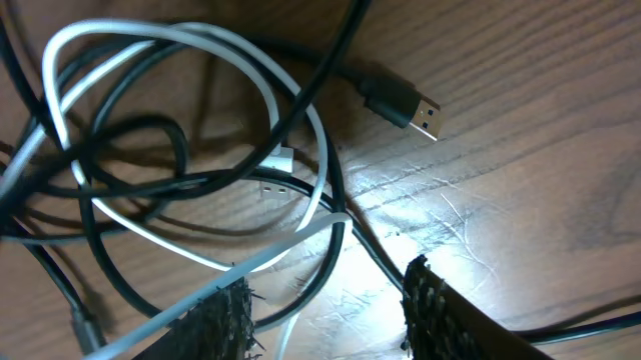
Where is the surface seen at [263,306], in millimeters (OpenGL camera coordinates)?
(-26, -63, -159)

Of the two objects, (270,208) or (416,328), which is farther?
(270,208)

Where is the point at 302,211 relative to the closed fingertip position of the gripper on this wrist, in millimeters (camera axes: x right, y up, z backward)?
(-6, 21, -46)

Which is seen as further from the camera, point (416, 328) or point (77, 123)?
point (77, 123)

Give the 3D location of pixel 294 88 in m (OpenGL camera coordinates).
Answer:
(-0.009, 0.034, -0.122)

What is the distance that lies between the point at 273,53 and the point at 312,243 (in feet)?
0.266

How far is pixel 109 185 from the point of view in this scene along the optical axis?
0.137 metres

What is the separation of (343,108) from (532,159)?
0.078m

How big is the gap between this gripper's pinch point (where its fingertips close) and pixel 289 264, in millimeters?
57

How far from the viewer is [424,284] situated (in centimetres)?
8.0

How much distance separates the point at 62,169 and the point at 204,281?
7.9 cm

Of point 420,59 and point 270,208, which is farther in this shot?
point 270,208

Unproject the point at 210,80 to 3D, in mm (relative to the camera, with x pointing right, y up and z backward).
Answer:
(-41, 38, -126)

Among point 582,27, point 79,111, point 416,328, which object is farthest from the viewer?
point 79,111

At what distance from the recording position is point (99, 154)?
0.455ft

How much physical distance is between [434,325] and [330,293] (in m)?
0.084

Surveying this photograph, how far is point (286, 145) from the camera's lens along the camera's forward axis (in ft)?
0.434

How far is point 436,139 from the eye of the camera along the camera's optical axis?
0.420 feet

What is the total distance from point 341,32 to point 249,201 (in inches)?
3.04

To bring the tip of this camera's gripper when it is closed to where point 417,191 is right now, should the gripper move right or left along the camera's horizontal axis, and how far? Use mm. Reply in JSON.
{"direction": "right", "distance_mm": 42}

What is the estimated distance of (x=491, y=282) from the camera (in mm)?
147

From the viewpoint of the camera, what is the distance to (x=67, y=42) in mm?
122

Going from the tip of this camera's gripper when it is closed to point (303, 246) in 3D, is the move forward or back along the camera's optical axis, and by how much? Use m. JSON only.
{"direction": "forward", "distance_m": 0.052}

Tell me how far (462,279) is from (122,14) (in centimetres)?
17.8

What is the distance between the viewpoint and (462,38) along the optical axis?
11.6 cm

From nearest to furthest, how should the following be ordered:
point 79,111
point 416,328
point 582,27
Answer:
point 416,328 → point 582,27 → point 79,111

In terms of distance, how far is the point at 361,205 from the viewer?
139 mm
